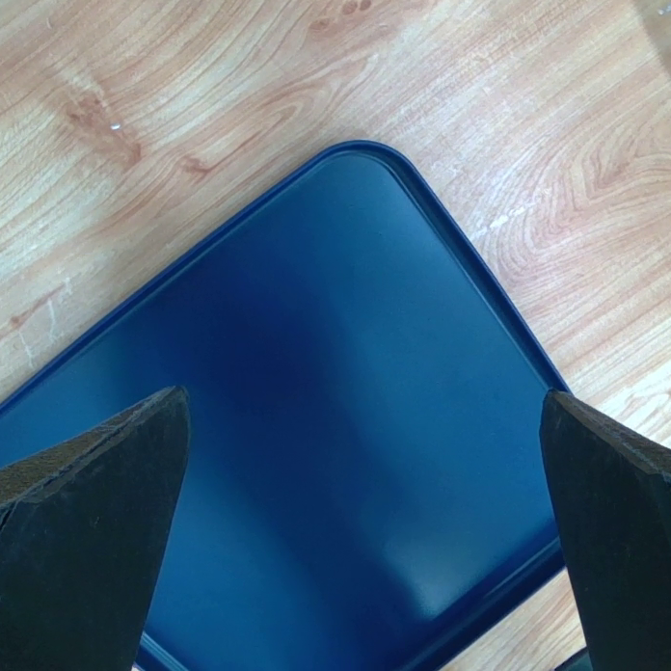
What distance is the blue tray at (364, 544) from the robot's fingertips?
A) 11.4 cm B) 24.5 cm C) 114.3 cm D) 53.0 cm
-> A)
